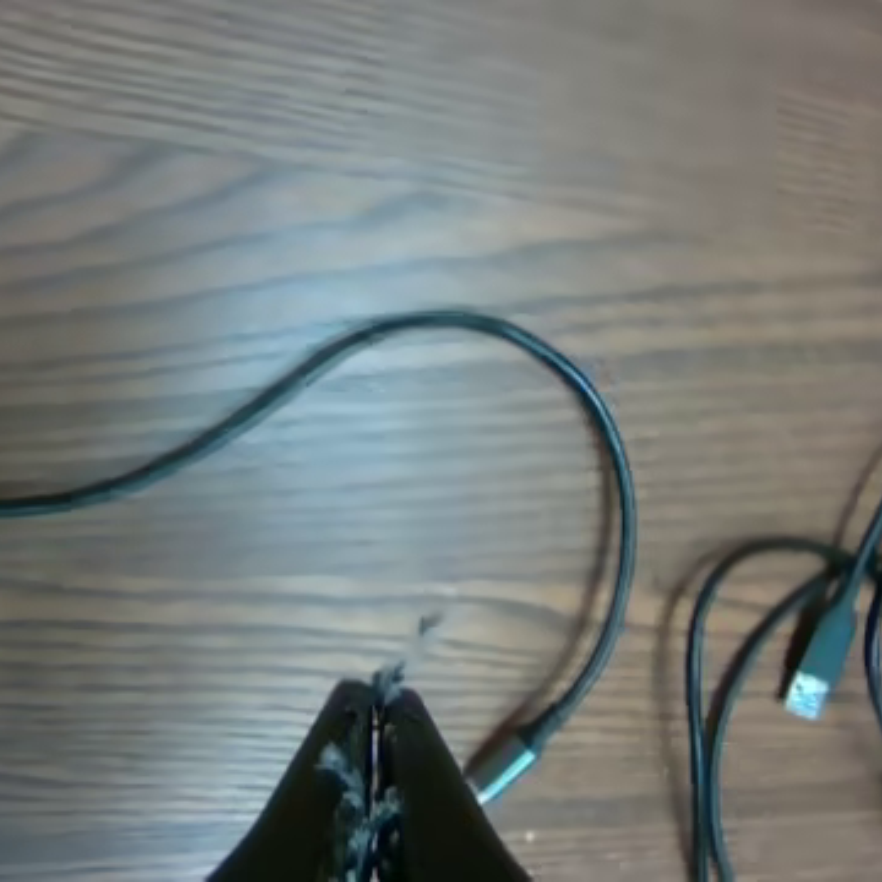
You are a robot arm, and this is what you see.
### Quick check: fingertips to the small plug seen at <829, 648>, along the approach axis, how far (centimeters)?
About 14.9cm along the axis.

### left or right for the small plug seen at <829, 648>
From what I can see, right.

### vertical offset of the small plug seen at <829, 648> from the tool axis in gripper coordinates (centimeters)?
It's 11.6cm down in the gripper's frame.

